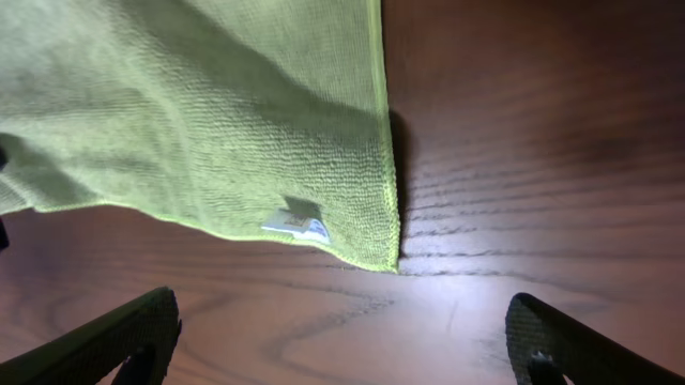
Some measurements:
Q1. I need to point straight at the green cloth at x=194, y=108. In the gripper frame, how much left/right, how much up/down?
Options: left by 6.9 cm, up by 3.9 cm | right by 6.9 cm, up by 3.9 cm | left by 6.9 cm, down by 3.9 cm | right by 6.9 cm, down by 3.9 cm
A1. left by 6.9 cm, up by 3.9 cm

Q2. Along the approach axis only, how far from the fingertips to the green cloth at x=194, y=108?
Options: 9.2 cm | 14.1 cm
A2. 9.2 cm

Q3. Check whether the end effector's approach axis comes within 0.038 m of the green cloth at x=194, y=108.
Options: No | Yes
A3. No

